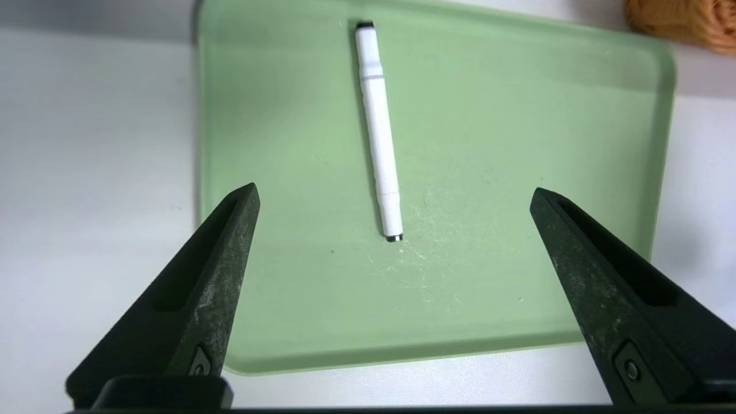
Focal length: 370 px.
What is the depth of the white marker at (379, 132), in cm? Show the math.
Actual size ≈ 15.4 cm
Endpoints: (364, 22), (394, 241)
Apparent size = sqrt((394 - 364)^2 + (241 - 22)^2) = 221 px
Distance from the camera = focal length * actual size / apparent size = 370 * 15.4 / 221 = 25.8 cm
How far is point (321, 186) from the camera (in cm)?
26.9
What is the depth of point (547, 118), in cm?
30.7
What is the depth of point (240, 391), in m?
0.276
